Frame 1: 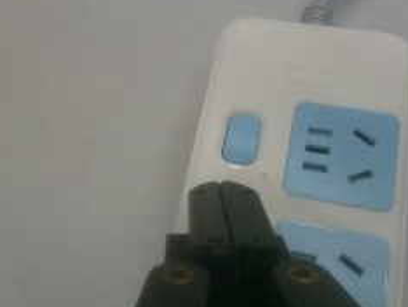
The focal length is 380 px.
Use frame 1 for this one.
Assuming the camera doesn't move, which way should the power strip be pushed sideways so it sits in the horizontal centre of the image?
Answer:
Left.
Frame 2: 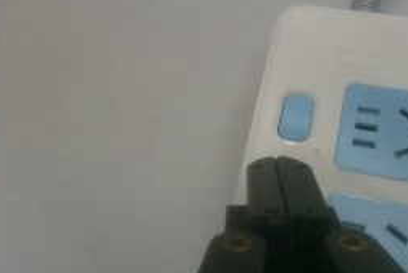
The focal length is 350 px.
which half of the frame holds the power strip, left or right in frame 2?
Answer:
Right.
